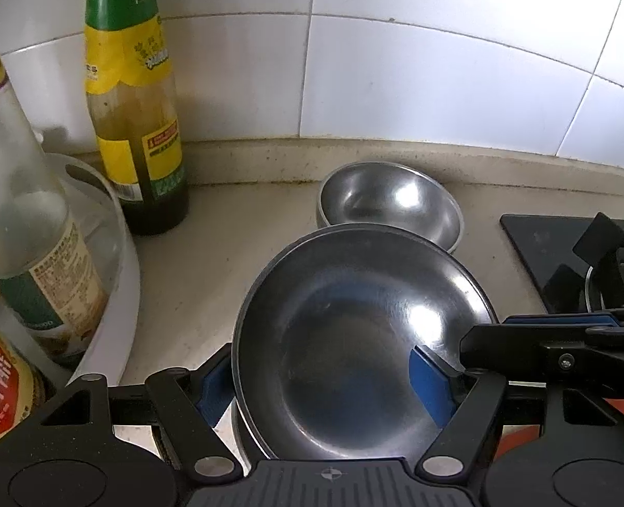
- From this vantage point, how far off is pixel column 147, row 395?
- roughly 8.4 centimetres
- From this vantage point, how far off is pixel column 147, row 219?
- roughly 30.1 centimetres
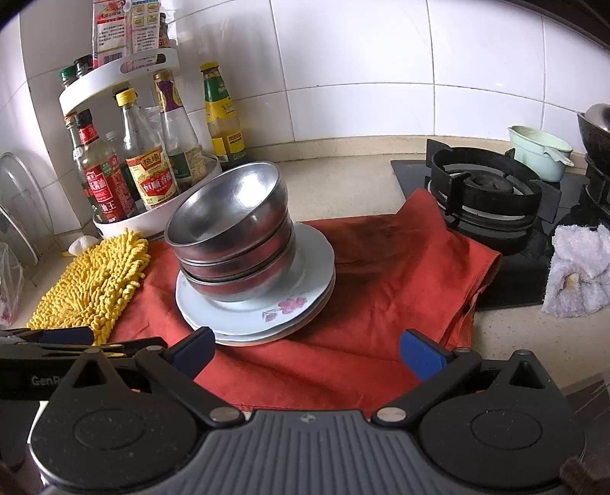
- From this vantage point, how far off is pixel column 450, row 171?
- roughly 42.5 centimetres
- From this vantage point, how far off is pixel column 434, row 379?
- roughly 6.9 centimetres
